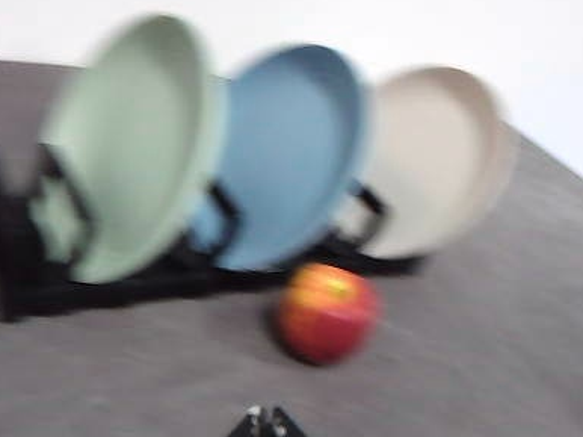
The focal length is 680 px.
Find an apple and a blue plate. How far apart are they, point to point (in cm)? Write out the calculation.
Apple: at (326, 313), depth ≈ 49.8 cm
Blue plate: at (290, 164), depth ≈ 56.2 cm
Gap in the image plane ≈ 12.3 cm
Depth gap = 56.2 - 49.8 = 6.4 cm
Distance = √(gap in the image plane² + depth gap²) = √(12.3² + 6.4²) = 13.9 cm
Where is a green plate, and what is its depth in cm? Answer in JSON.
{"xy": [132, 126], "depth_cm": 53.5}
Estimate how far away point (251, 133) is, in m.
0.607
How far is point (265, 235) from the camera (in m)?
0.549
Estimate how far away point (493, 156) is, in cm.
62.4
